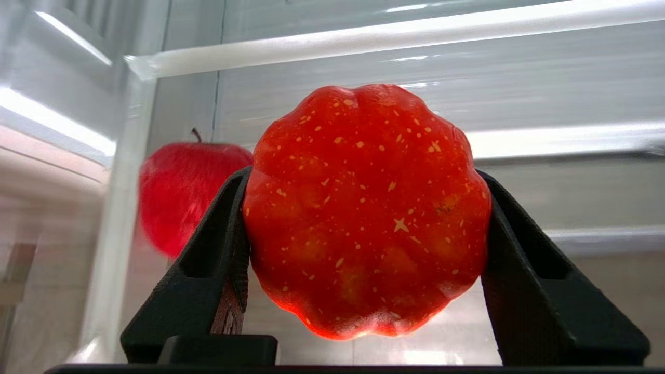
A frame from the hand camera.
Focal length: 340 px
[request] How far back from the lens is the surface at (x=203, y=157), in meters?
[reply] 0.198
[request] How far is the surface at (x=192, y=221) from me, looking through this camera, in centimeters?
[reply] 19.0
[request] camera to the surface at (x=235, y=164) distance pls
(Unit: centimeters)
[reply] 20.2
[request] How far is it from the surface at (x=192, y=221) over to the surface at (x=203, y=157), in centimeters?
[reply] 3.8
